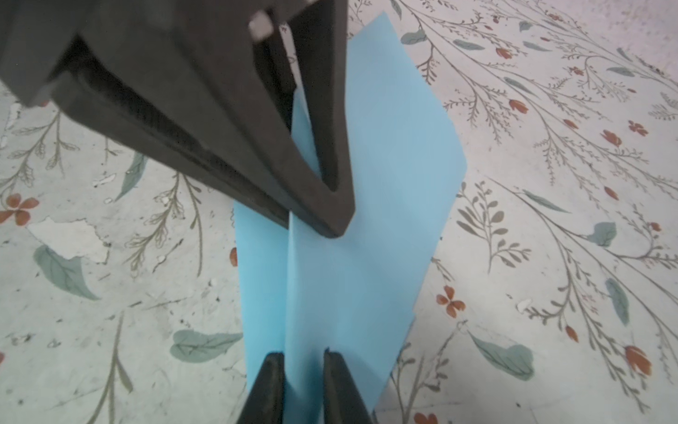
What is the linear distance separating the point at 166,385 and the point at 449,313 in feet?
0.375

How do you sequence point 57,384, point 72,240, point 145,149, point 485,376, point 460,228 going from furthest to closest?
point 460,228 → point 485,376 → point 72,240 → point 57,384 → point 145,149

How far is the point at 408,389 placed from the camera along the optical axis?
0.405ft

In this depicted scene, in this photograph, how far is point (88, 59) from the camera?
0.053m

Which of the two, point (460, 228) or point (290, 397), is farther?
point (460, 228)

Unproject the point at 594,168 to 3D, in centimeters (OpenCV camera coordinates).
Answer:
(17.2, -2.8, 23.1)

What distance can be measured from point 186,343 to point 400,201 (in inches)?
4.12

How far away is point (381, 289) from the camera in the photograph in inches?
4.94

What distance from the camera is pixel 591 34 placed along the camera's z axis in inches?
14.68

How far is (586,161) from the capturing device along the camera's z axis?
234 mm

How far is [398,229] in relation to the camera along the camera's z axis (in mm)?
142

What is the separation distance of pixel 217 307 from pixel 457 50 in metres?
0.273

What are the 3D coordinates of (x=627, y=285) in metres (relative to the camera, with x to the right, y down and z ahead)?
(0.148, 0.035, 0.181)

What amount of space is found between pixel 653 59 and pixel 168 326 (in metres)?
0.521

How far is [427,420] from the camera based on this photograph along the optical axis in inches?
4.73

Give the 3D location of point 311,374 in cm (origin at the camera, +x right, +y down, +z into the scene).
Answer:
(-0.9, 4.4, 9.2)

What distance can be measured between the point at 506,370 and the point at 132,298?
15.0 centimetres

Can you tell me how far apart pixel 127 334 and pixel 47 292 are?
33 mm

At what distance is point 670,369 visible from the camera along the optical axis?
16.1 cm

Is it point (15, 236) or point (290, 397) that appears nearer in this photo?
point (290, 397)

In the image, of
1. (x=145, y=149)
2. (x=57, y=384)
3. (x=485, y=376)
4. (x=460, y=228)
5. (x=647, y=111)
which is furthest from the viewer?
(x=647, y=111)

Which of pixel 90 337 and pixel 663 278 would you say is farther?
pixel 663 278

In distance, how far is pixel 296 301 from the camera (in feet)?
0.315
